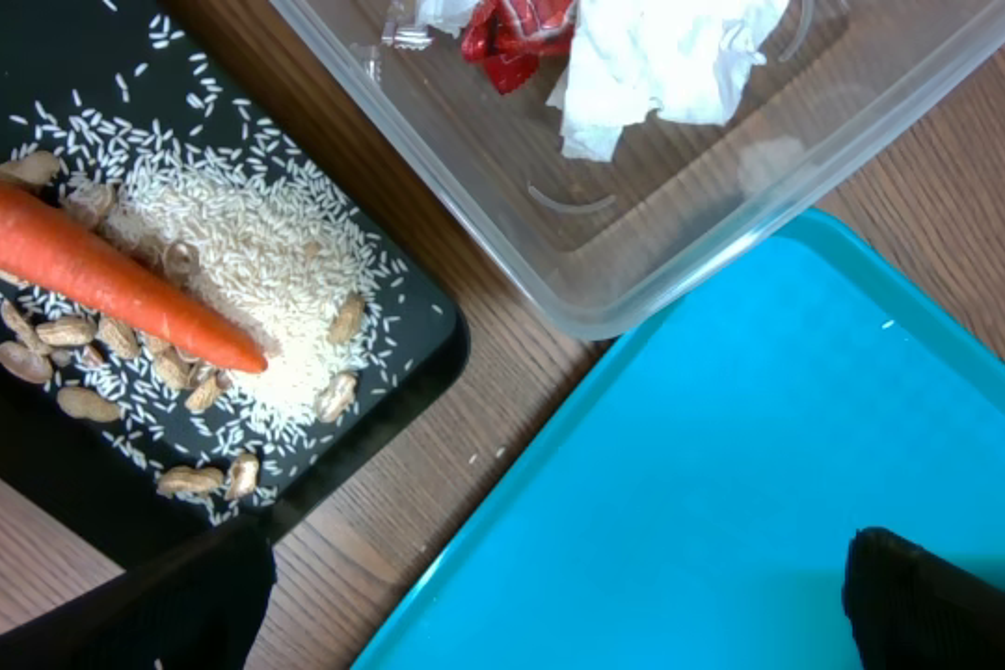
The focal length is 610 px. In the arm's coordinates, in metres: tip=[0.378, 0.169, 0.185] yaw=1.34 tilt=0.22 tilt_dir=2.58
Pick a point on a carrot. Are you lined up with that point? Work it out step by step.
Carrot: pixel (23, 235)
Where the gripper would land: (529, 310)
Offset right in the image ≈ -0.192 m
Offset up in the image ≈ 0.037 m
Image right, in the arm's axes = (cos(yaw), sin(yaw)) = (cos(1.34), sin(1.34)) = (0.229, 0.973)
Image up, in the arm's axes = (-sin(yaw), cos(yaw)) = (-0.973, 0.229)
Move = offset right * image right + offset up * image up = -0.192 * (0.229, 0.973) + 0.037 * (-0.973, 0.229) = (-0.080, -0.178) m
Goal = tip + move = (0.378, 0.169) + (-0.080, -0.178) = (0.298, -0.009) m
Length of the move = sqrt((-0.080)^2 + (-0.178)^2) = 0.195 m
Lined up (within 0.02 m)? 0.195 >= 0.02, so no
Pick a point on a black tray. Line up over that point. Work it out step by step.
Black tray: pixel (47, 47)
Where the gripper would land: (529, 310)
Offset right in the image ≈ -0.190 m
Offset up in the image ≈ 0.108 m
Image right, in the arm's axes = (cos(yaw), sin(yaw)) = (cos(1.34), sin(1.34)) = (0.229, 0.973)
Image up, in the arm's axes = (-sin(yaw), cos(yaw)) = (-0.973, 0.229)
Move = offset right * image right + offset up * image up = -0.190 * (0.229, 0.973) + 0.108 * (-0.973, 0.229) = (-0.149, -0.160) m
Goal = tip + move = (0.378, 0.169) + (-0.149, -0.160) = (0.229, 0.009) m
Length of the move = sqrt((-0.149)^2 + (-0.160)^2) = 0.219 m
Lined up before moving (within 0.02 m)? 0.219 >= 0.02, so no
